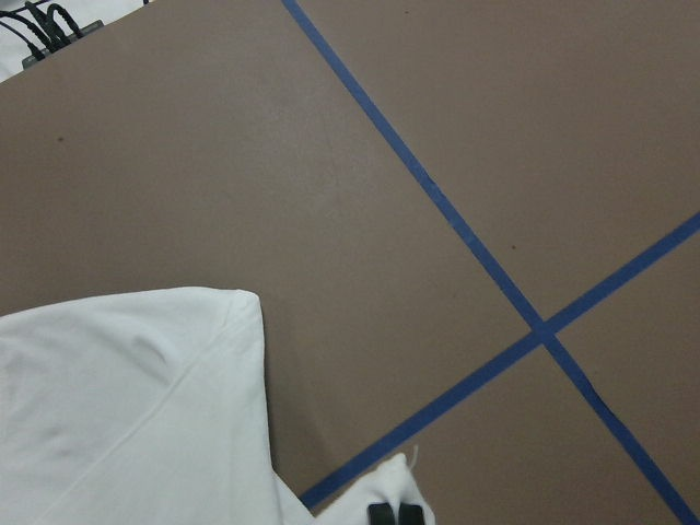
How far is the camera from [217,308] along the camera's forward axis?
0.332 metres

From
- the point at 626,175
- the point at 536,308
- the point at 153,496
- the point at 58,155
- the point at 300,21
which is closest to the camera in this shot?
the point at 153,496

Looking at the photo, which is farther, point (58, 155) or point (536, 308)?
point (58, 155)

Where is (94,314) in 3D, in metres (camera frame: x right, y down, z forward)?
(-0.176, 0.037, 0.347)

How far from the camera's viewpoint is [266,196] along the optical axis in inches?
14.65

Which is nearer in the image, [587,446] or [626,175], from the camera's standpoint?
[587,446]

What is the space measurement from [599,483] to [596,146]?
0.232 meters

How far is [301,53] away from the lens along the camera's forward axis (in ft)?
1.348

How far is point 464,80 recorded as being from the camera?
1.300 feet

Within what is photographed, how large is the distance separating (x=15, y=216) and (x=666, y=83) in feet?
1.649

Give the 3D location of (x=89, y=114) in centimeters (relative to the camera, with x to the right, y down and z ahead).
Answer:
(-20.8, -11.6, 40.0)

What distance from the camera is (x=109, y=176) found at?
38.2 centimetres

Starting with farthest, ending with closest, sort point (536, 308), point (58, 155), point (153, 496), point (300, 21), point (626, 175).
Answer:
point (300, 21) → point (58, 155) → point (626, 175) → point (536, 308) → point (153, 496)

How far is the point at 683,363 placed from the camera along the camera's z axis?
0.323m

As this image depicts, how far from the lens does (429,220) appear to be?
1.186 feet

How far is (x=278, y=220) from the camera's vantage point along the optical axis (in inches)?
14.40

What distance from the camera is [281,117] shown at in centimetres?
39.3

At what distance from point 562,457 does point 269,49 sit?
0.368 meters

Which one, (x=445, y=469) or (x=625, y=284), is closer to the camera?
(x=445, y=469)

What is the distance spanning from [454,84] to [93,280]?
12.03 inches

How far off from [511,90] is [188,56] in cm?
26.0

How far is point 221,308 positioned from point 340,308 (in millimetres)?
79

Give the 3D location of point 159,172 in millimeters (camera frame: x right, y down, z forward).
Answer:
(-145, -67, 382)
